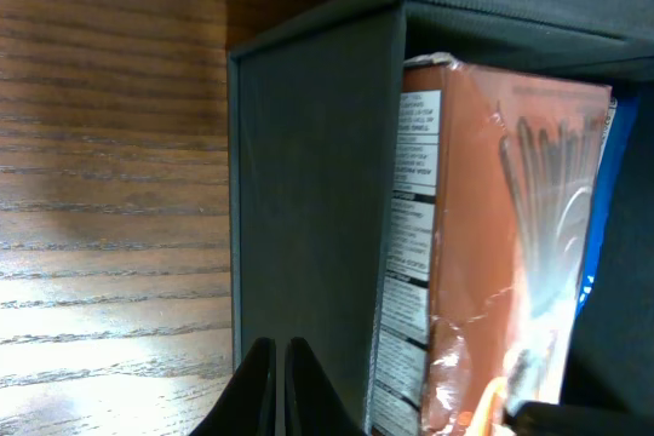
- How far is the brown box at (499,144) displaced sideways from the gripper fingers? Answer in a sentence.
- The left-right offset of the brown box with respect to the end effector is 44 mm right.
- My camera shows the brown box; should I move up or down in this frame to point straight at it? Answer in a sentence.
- To face the brown box head-on, the arm should shift in its camera frame up.
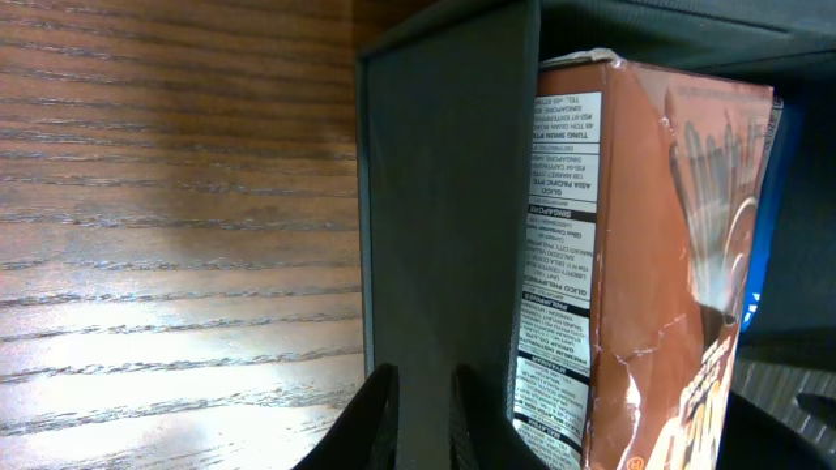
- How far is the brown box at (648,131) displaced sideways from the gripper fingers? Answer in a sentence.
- The left-right offset of the brown box with respect to the end effector is 41 mm right.
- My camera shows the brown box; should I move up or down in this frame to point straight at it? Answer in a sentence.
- To face the brown box head-on, the arm should shift in its camera frame up.
